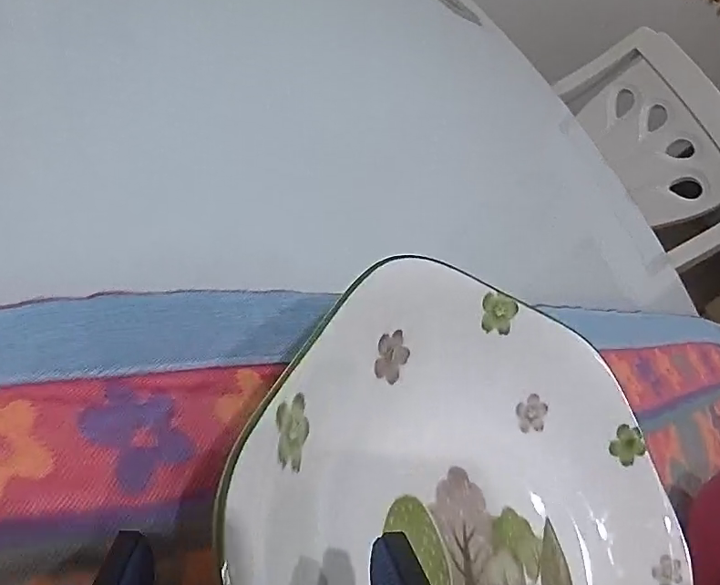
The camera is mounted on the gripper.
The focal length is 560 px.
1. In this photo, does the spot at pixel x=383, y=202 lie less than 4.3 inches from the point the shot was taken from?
no
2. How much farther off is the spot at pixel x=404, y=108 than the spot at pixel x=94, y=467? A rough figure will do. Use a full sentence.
The distance from the camera to the spot at pixel x=404, y=108 minus the distance to the spot at pixel x=94, y=467 comes out to 9 inches.
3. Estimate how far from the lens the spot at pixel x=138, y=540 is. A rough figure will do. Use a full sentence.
From the viewpoint of this photo, the spot at pixel x=138, y=540 is 4 inches away.
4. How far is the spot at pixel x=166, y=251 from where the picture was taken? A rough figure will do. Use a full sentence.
The distance from the camera to the spot at pixel x=166, y=251 is 7 inches.
